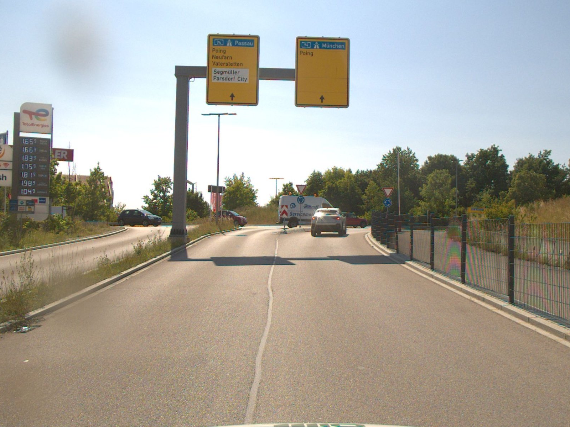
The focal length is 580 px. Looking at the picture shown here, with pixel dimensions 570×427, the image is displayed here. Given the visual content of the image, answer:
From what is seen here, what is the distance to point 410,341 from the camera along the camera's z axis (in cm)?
688

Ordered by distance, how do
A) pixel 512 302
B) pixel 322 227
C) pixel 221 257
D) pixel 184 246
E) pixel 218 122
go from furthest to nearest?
1. pixel 218 122
2. pixel 322 227
3. pixel 184 246
4. pixel 221 257
5. pixel 512 302

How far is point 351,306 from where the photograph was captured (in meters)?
9.31

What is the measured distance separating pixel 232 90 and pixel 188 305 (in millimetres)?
17084

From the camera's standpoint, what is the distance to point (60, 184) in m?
34.0

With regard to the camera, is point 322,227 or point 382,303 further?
point 322,227

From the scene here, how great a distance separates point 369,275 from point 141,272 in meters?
5.80

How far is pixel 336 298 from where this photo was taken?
33.2 ft

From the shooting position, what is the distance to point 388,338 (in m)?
7.07

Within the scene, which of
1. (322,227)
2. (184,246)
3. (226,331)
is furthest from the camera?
(322,227)

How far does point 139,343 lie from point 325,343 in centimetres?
223

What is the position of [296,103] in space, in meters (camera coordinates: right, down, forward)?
(0.49, -4.64, 25.41)

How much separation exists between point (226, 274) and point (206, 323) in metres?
6.09

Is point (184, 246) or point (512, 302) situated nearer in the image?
point (512, 302)

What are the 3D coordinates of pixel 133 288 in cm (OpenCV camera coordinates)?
(-311, 146, 1179)

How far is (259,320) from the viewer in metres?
8.21

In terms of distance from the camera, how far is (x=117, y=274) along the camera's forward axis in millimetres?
13468

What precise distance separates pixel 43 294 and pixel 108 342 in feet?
11.1

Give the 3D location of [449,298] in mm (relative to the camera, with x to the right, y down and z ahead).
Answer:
(2869, 1416, 10015)

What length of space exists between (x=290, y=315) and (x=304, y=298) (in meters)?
1.67

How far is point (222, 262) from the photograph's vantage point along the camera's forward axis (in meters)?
17.0

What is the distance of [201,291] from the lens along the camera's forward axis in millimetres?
11137

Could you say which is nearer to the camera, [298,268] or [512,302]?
[512,302]
